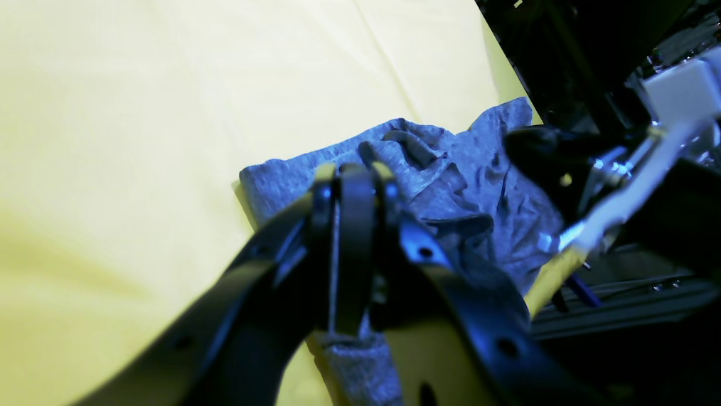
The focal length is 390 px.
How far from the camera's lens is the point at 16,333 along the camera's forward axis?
15.1 cm

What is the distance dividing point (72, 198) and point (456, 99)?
42.2cm

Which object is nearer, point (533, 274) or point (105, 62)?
point (105, 62)

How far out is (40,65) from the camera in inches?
8.01

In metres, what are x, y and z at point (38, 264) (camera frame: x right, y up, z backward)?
(-0.141, -0.027, -0.165)

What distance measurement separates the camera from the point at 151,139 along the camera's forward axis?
0.222 meters

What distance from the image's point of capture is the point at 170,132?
0.759ft

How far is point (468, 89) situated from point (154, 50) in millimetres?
396

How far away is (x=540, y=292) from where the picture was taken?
0.434 metres

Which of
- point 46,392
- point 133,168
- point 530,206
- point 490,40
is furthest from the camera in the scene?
point 490,40

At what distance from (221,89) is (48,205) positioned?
132 mm

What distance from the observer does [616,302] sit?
0.823m

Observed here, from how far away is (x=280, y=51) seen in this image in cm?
32.4

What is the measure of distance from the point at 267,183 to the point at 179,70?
0.335 feet

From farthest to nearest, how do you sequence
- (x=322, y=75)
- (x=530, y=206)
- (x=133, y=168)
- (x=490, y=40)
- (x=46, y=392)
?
(x=490, y=40) > (x=530, y=206) > (x=322, y=75) > (x=133, y=168) > (x=46, y=392)

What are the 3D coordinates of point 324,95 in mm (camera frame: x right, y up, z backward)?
(-31, 91, -334)

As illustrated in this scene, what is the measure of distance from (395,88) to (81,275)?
1.075 ft

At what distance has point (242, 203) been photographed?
23.7cm

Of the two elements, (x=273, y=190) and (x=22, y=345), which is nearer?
(x=22, y=345)

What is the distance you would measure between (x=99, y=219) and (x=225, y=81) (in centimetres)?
13.2

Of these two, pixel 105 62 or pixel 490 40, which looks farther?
pixel 490 40

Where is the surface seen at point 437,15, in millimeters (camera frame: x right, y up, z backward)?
(109, 265, -561)

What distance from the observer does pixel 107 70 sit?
0.225 meters
